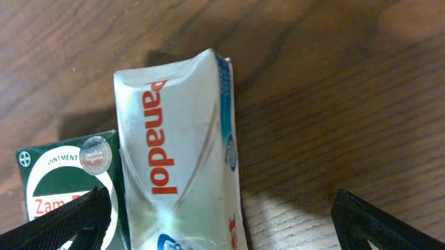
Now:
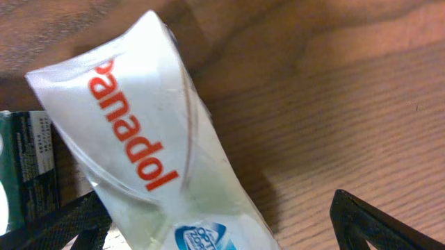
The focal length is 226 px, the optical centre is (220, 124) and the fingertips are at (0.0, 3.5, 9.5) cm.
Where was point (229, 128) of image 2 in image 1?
[296, 127]
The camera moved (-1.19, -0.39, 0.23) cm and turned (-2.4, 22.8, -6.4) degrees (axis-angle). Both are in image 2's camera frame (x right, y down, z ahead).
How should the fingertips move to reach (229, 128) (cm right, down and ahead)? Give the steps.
Match in image 1: (296, 127)
Lens distortion: small
Without the rotation = (296, 127) rotated by (2.4, -22.8, 6.4) degrees = (203, 121)
Shift in x = 203 - 229 = -26 px
Pixels from centre = 203 - 220 = -17 px
Depth = (focal length * move right - pixels from centre * move ahead) / shift = (226 * (-1.19) - (-17) * 0.23) / (-26) = (-268.94 - (-3.91)) / (-26) = -265.03 / (-26) = 10.2 cm
Right of the camera = (x - centre x) * depth / focal length = (229 - 220) * 10.2 / 226 = 0.4 cm
Down from the camera = (y - centre y) * depth / focal length = (128 - 124) * 10.2 / 226 = 0.2 cm
From the fingertips = (right, down, depth) - fingertips = (0.4, 0.2, 10.2) - (0.0, 3.5, 9.5) = (0.4, -3.3, 0.7) cm
Between the fingers? no
